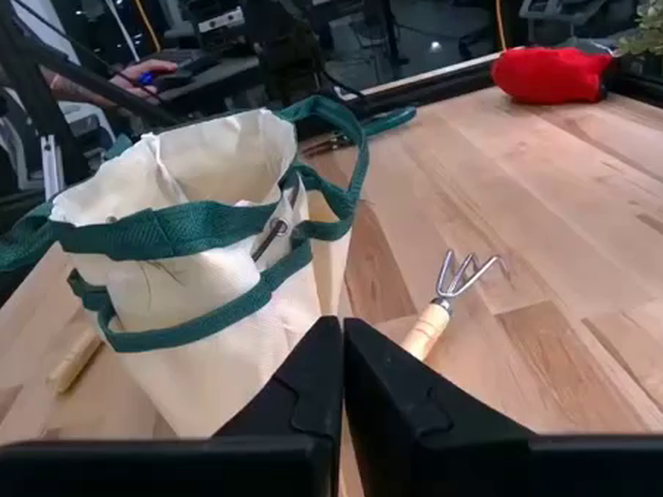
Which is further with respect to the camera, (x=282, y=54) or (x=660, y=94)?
(x=282, y=54)

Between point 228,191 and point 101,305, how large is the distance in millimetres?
165

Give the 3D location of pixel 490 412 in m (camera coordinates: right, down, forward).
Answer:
(0.021, 0.022, 0.064)

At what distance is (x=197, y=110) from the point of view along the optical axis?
1084 mm

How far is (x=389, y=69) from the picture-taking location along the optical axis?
3.979 meters

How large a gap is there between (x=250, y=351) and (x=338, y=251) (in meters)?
0.071

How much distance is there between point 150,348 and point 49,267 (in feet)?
1.415

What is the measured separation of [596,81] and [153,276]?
0.563 metres

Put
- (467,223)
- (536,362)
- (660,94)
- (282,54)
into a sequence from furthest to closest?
(282,54) > (660,94) > (467,223) > (536,362)

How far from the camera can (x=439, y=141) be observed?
23.08 inches

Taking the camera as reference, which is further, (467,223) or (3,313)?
(3,313)

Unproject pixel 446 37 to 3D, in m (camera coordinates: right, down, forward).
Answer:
(0.968, -1.790, 4.085)

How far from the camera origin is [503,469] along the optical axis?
0.129 feet

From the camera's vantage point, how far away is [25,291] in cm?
50.3

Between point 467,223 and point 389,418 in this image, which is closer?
point 389,418

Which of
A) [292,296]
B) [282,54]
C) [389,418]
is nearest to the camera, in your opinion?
[389,418]

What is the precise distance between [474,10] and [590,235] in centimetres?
421.8

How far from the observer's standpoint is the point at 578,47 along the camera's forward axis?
2.002 feet

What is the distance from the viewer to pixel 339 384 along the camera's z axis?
0.236ft

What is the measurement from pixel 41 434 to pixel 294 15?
1.442 ft

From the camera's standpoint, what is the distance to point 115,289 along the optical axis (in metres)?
0.196

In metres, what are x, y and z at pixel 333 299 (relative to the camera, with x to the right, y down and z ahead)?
(0.001, 0.029, 0.271)

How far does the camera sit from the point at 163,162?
0.337m
